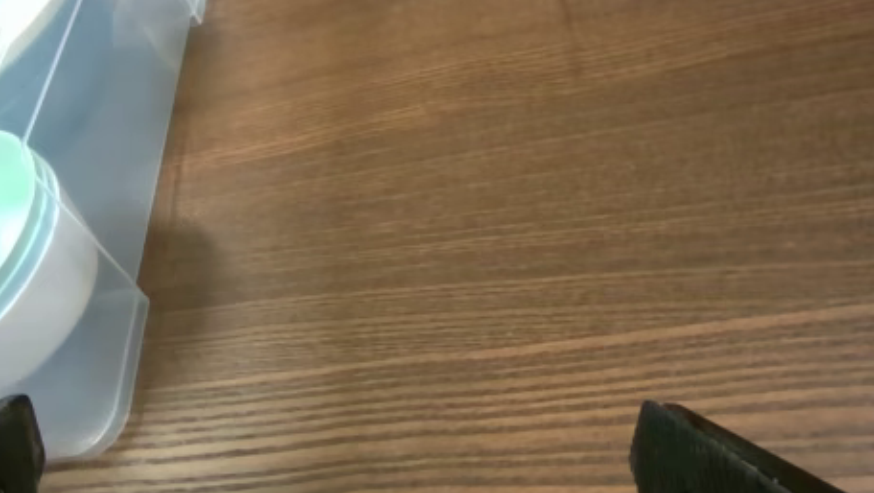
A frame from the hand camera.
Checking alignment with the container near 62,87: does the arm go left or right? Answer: left
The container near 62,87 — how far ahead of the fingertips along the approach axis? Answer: approximately 7.0 inches
